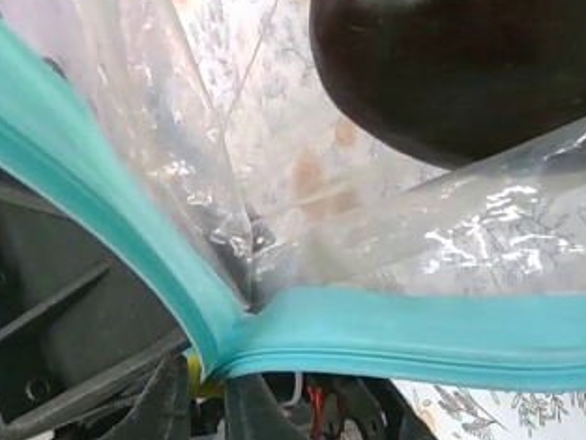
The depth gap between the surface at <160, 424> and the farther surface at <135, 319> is 5.0 centimeters.
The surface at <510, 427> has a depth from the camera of 26.3 centimeters.
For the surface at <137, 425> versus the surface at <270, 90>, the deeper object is the surface at <270, 90>.
